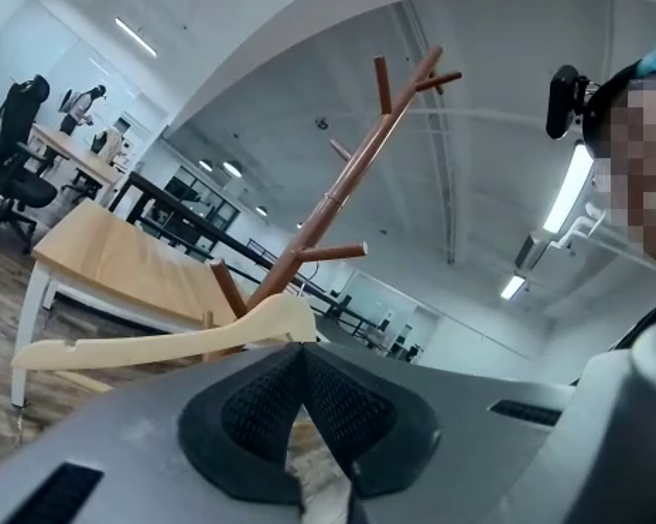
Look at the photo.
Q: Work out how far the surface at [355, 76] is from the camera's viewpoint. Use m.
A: 1.991 meters
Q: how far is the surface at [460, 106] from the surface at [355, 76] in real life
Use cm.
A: 122.0 centimeters
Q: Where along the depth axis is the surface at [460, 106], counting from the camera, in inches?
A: 68.1 inches
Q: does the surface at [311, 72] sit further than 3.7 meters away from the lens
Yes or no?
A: no
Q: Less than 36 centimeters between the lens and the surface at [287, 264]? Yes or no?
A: yes
